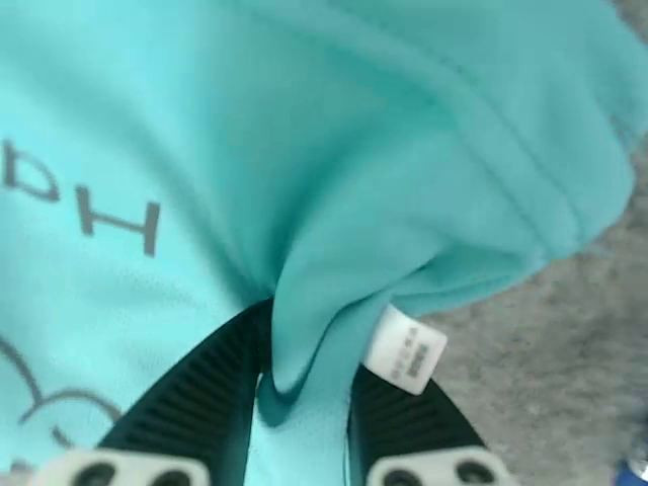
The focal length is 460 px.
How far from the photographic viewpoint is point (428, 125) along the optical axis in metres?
0.094

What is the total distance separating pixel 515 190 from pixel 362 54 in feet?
0.143

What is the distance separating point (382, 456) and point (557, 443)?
4.77 inches

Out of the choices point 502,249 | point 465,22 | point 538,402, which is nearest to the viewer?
point 465,22

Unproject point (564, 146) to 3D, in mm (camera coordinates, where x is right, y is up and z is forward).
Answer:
(48, 20, 95)

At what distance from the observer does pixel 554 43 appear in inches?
3.38

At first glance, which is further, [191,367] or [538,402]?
[538,402]

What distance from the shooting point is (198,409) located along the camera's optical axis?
0.089 metres

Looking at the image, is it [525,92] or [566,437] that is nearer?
[525,92]

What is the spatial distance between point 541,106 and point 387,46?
3.3cm

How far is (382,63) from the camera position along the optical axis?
0.298 feet

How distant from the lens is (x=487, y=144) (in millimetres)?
95

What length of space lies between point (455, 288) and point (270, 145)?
57 mm

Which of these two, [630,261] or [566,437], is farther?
[566,437]

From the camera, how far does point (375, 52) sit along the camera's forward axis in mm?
90

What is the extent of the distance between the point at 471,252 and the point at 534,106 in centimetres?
3.5

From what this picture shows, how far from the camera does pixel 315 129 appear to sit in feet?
0.328

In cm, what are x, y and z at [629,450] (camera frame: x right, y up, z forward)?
(11.1, -7.8, 17.1)

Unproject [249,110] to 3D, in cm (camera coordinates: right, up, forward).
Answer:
(-1.8, 2.9, 9.9)

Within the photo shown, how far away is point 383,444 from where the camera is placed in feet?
0.275

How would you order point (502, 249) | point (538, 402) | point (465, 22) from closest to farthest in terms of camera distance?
point (465, 22)
point (502, 249)
point (538, 402)

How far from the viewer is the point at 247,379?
10.3 cm

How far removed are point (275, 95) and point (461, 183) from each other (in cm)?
4.4
